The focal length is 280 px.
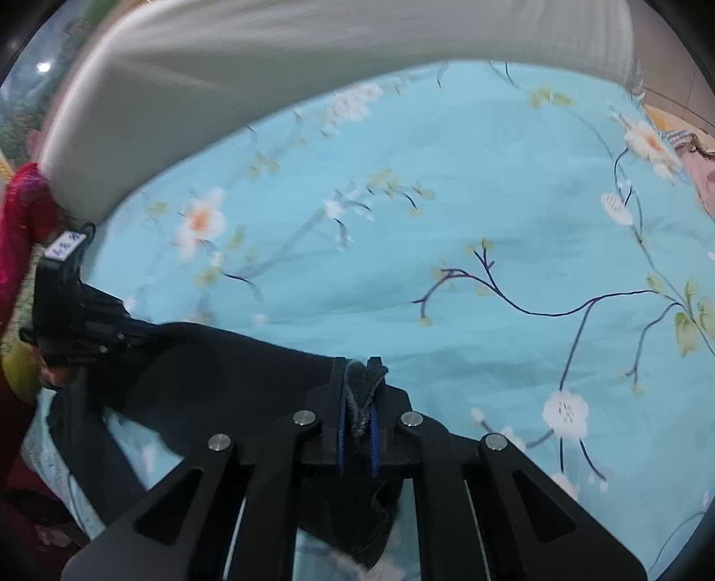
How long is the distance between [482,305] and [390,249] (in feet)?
0.244

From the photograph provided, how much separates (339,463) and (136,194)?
63.3 cm

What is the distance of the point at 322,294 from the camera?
0.195 metres

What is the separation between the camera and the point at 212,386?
0.192m

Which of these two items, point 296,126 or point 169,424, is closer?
point 169,424

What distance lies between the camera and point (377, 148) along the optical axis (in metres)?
0.242

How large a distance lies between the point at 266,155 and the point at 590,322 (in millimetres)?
374

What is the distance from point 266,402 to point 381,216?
0.157 m

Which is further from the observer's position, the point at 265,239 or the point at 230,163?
the point at 230,163

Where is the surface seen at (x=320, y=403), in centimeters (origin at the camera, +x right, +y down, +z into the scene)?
(-1.2, 3.9, 9.5)

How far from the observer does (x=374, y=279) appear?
184 mm

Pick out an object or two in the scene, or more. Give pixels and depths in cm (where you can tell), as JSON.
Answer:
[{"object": "red cloth", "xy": [23, 233]}, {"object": "grey striped bolster", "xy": [268, 67], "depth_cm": 26.9}]

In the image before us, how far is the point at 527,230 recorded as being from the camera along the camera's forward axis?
0.156 meters

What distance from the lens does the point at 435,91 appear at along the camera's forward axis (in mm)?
235

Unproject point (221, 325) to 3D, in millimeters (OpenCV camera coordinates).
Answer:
(-119, 26, 228)

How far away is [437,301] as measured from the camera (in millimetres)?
161

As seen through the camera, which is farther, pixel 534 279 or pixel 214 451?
pixel 534 279

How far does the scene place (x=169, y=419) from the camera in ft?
0.645
